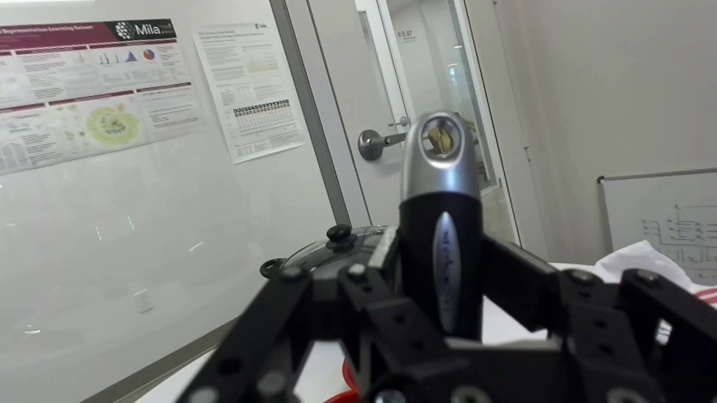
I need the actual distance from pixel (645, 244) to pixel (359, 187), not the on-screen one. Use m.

0.837 m

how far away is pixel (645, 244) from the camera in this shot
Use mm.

512 mm

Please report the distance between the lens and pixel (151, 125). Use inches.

60.0 in

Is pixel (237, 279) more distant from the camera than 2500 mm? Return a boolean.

false

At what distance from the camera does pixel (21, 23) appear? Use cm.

132.9 cm

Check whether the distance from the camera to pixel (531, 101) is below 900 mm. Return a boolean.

false

